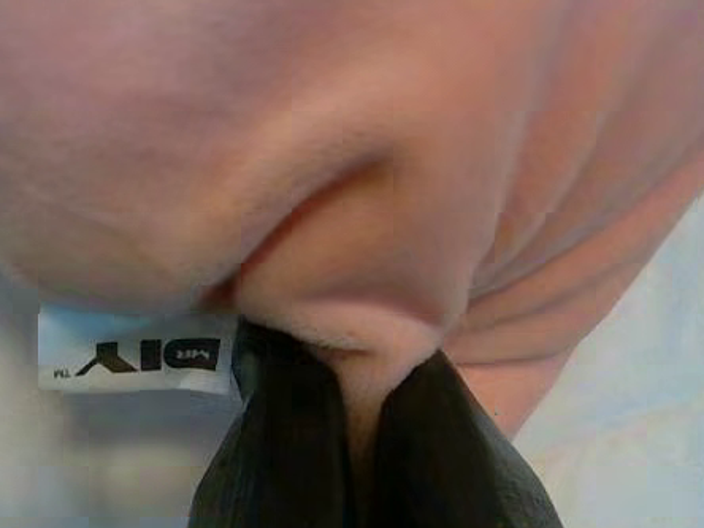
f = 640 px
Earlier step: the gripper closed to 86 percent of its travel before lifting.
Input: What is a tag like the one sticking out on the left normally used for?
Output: It is normally used to show the brand or information about a product.
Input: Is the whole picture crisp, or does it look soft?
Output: The picture looks soft and somewhat blurry overall.
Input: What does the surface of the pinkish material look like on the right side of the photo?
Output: It is gathered into several creases and folds.
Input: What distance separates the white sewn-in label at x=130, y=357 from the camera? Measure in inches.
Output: 3.7 inches
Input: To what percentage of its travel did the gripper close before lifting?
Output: The gripper closed to 86 percent of its travel.
